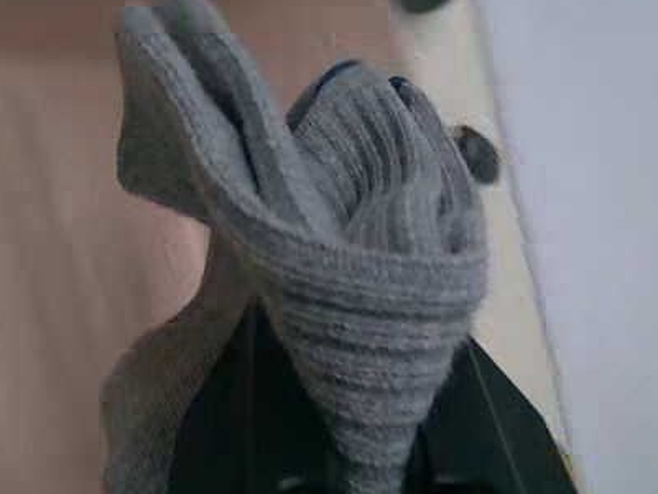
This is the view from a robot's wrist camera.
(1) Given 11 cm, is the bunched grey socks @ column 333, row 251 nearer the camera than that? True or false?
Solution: true
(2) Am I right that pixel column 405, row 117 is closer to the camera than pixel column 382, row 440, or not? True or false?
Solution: false
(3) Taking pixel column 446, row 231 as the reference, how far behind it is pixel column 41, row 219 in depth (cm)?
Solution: 12.4
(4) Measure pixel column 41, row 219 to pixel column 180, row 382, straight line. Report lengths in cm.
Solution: 12.3
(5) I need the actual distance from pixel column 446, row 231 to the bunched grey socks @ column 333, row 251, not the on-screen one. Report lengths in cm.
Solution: 1.7
